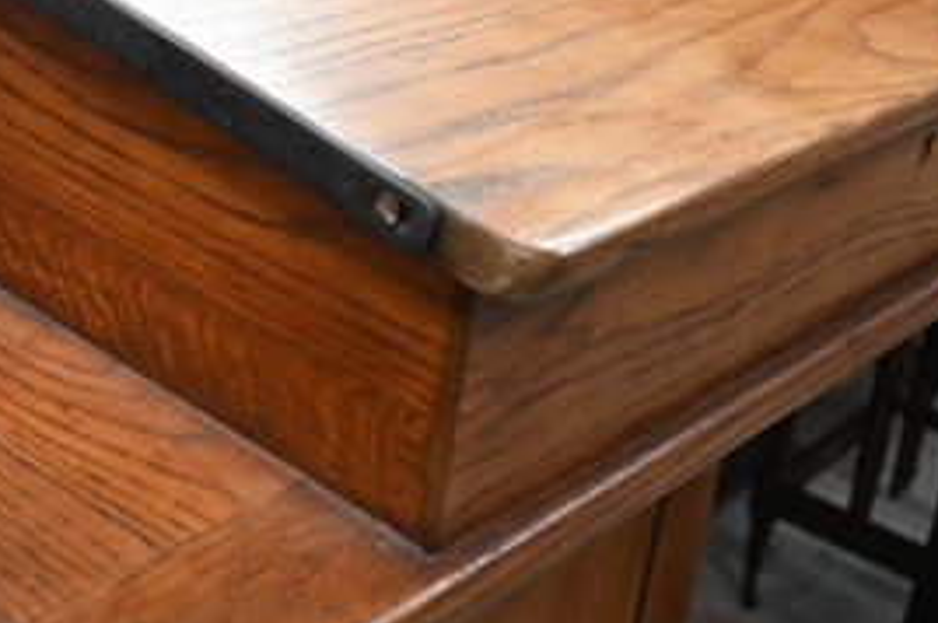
Quick one: depth of the stool leg at pixel (764, 505)?
a) 784 centimeters
b) 439 centimeters
b
